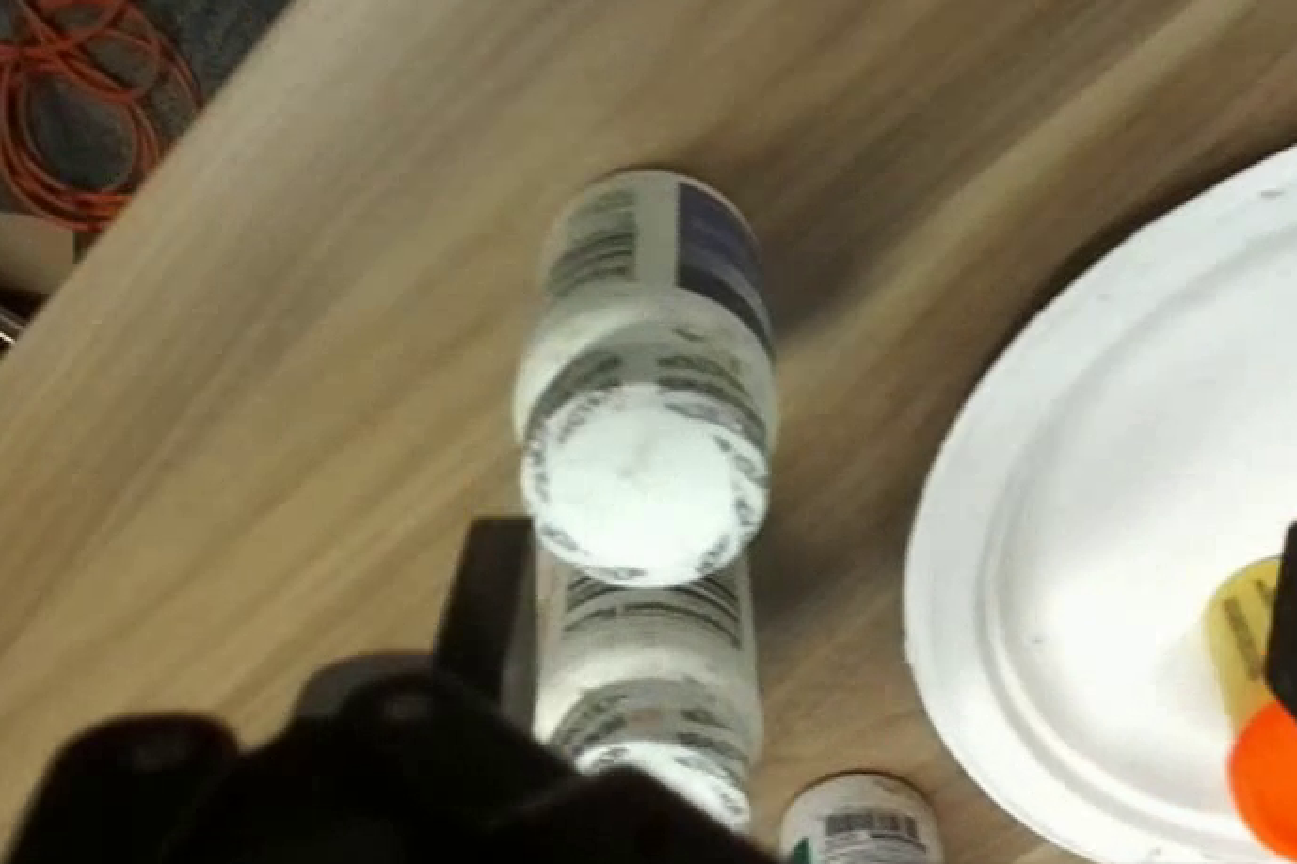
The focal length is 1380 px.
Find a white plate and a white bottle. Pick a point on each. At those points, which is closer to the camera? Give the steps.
White plate: at (1241, 390), depth ≈ 30.0 cm
White bottle: at (648, 381), depth ≈ 21.0 cm
Depths: 21.0 < 30.0
Closer: white bottle
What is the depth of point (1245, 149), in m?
0.275
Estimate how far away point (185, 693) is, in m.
0.354
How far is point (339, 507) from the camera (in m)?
0.324
